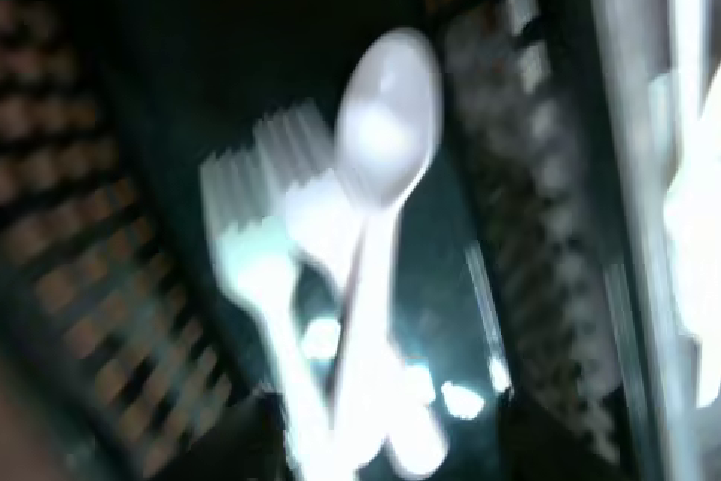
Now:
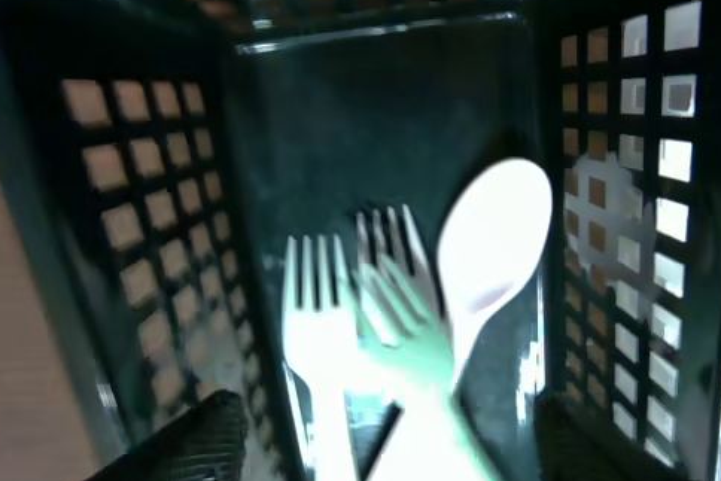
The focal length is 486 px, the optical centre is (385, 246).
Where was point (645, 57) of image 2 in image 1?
out of view
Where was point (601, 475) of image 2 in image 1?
on the gripper
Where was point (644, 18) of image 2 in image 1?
out of view
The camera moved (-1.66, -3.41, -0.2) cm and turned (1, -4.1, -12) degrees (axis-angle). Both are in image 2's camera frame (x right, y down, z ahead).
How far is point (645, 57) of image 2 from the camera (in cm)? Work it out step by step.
Match in image 1: out of view, so can't triangulate
Depth by eye ~ 10.2 cm
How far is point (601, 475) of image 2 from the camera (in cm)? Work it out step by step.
Match in image 1: it moves with the camera, so can't triangulate
Depth by eye ~ 6.9 cm
